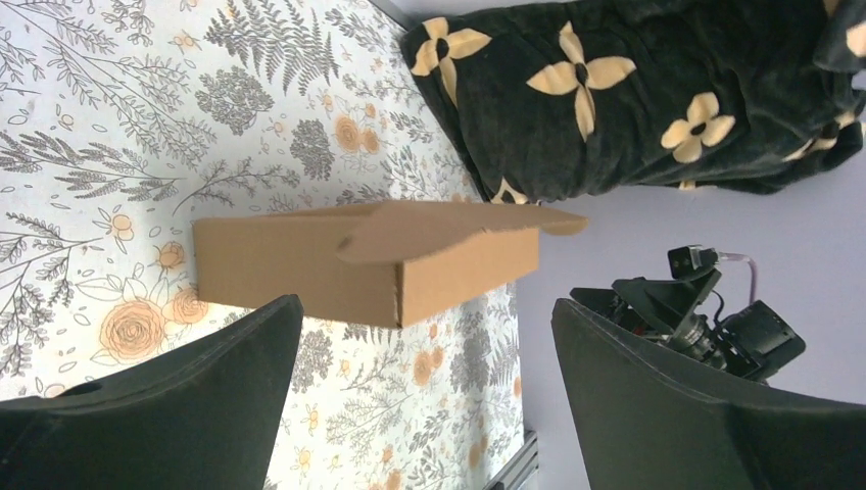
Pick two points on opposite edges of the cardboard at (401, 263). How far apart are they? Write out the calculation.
Real size ≈ 30.6 cm
Endpoints: (196, 263), (537, 263)
Apparent size = 537 - 196 = 341 px
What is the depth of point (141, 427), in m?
0.067
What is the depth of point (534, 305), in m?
0.954
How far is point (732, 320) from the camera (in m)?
0.526
